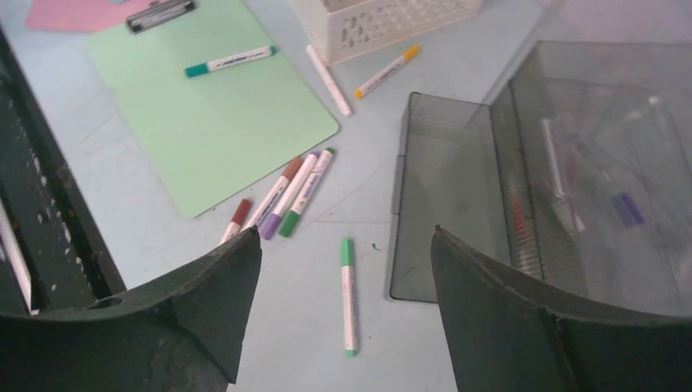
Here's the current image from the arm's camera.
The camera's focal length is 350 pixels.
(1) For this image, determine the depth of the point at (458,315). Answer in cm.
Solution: Approximately 11.2 centimeters
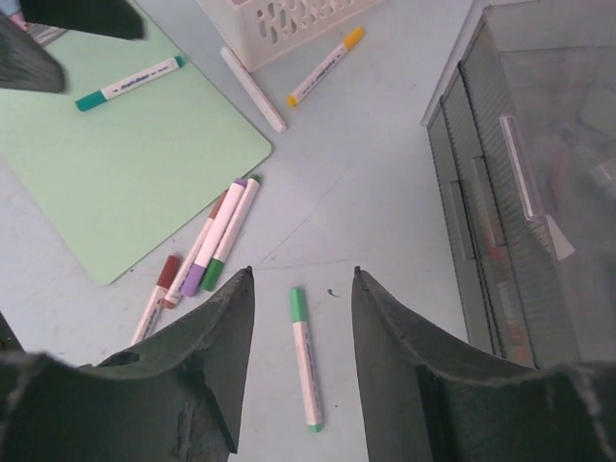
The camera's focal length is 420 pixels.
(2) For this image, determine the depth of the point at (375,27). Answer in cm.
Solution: Approximately 47.3 centimeters
